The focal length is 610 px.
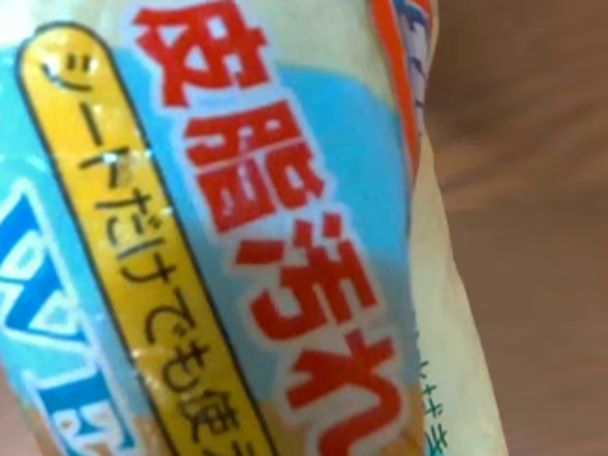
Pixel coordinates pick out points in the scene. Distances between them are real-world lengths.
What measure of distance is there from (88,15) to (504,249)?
0.329 m

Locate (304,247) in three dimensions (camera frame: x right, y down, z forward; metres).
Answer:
(0.000, 0.002, 0.060)

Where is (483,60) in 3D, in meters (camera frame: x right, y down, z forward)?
(0.103, -0.096, 0.348)

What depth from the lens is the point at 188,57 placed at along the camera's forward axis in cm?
5.8

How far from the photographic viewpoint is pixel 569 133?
35.1 centimetres

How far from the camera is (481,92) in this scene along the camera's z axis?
0.349 metres

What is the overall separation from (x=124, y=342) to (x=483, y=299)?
32.2cm

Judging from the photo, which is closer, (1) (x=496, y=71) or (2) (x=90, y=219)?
(2) (x=90, y=219)

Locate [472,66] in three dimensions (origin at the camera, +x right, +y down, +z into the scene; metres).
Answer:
(0.097, -0.093, 0.348)

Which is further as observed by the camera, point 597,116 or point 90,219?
point 597,116

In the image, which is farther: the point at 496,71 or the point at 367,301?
the point at 496,71

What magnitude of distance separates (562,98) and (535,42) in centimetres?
3.6

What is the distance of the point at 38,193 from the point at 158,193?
0.011 meters

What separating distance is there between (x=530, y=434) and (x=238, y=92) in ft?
1.168

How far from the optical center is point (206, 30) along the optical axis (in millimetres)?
59

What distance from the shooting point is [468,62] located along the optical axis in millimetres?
348

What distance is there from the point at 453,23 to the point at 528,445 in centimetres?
24.9

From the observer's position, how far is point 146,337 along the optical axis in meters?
0.057

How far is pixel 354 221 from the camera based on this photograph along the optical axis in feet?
0.203

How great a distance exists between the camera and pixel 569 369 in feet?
1.172

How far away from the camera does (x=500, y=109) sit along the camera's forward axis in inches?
13.76
